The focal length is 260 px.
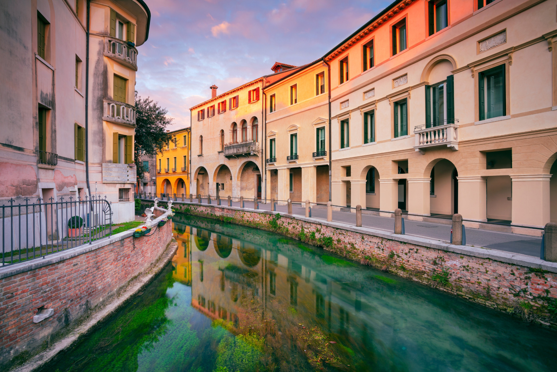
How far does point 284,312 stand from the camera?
22.6ft

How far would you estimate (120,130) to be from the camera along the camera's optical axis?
1268 cm

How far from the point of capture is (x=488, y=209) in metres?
11.9

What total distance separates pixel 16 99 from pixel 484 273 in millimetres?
11557

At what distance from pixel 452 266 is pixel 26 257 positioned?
9314mm

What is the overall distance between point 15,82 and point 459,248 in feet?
37.0

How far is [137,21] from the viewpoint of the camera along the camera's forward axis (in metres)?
13.6

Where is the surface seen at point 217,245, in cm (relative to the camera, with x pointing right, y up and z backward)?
(-349, -339, -1496)

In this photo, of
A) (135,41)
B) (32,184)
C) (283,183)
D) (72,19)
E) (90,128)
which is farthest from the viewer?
(283,183)

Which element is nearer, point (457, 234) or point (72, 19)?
point (457, 234)

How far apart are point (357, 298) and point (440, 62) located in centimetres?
1083

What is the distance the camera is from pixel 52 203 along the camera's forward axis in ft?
14.1

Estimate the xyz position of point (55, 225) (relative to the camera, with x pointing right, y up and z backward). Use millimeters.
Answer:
(-6378, -1116, -7527)

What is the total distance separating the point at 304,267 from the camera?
10547 millimetres

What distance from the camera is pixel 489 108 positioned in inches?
391

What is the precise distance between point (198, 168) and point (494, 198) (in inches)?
1132

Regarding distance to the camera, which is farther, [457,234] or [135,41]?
[135,41]

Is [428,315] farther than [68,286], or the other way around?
[428,315]

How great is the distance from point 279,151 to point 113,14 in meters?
14.2

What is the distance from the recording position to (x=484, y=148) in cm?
988

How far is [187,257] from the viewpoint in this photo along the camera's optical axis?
12.5m

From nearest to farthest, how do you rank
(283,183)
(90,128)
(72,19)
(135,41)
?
1. (72,19)
2. (90,128)
3. (135,41)
4. (283,183)

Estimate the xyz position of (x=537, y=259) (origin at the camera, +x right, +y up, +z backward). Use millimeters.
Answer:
(5516, -1567, -5605)
